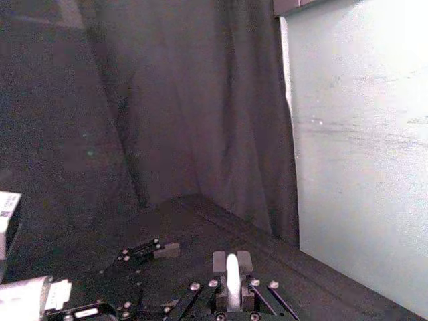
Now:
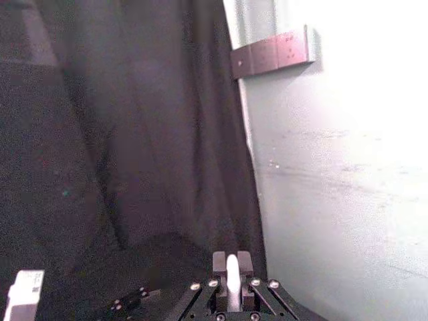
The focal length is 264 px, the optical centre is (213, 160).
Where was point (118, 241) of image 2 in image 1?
[139, 199]
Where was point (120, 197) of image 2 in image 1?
[140, 152]
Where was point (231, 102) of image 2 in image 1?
[268, 47]
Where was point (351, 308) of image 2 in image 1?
[400, 289]
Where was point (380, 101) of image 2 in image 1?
out of view
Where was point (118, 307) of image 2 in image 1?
[126, 258]
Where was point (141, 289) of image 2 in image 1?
[155, 241]
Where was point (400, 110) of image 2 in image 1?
out of view
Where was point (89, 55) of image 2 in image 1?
out of view
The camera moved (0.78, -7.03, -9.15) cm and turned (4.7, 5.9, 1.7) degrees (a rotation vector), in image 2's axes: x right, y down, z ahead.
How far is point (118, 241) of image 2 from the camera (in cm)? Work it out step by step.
Match in image 1: (139, 199)
Lens distortion: small
With the camera's turn undone = (139, 199) rotated by (-4.7, -5.9, -1.7) degrees = (109, 226)
Shift in y = 226 - 241 = -15 px
Pixels from centre = 226 - 160 = 66 px
Depth = (focal length × move down - pixels from centre × move ahead) / shift = (264 × (-7.03) - 66 × (-9.15)) / (-15) = (-1855.92 - (-603.9)) / (-15) = -1252.02 / (-15) = 83.5 cm
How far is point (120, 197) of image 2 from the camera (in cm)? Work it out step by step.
Match in image 1: (140, 152)
Lens distortion: small
With the camera's turn undone = (140, 152) rotated by (-4.7, -5.9, -1.7) degrees = (110, 176)
Shift in y = 176 - 197 = -21 px
Pixels from centre = 176 - 160 = 16 px
Depth = (focal length × move down - pixels from centre × move ahead) / shift = (264 × (-7.03) - 16 × (-9.15)) / (-21) = (-1855.92 - (-146.4)) / (-21) = -1709.52 / (-21) = 81.4 cm
